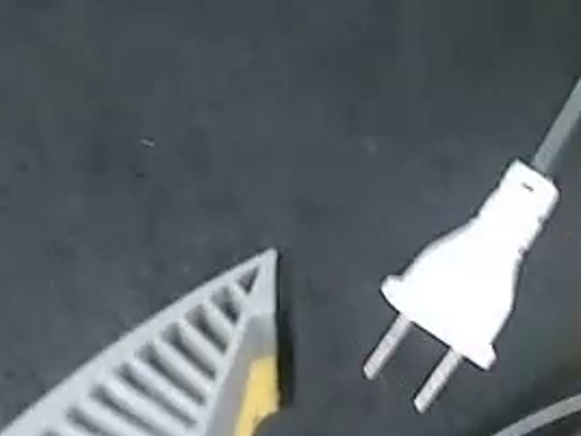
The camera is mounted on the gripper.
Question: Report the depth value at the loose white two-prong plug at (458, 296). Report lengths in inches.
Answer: Roughly 7.7 inches.

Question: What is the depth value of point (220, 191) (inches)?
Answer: Roughly 8.1 inches.

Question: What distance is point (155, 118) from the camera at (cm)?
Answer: Roughly 20.5 centimetres.

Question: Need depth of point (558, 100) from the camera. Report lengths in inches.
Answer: Roughly 7.6 inches.

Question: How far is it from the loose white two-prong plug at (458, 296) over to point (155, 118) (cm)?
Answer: Roughly 7.2 centimetres.

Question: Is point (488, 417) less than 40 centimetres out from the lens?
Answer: Yes.

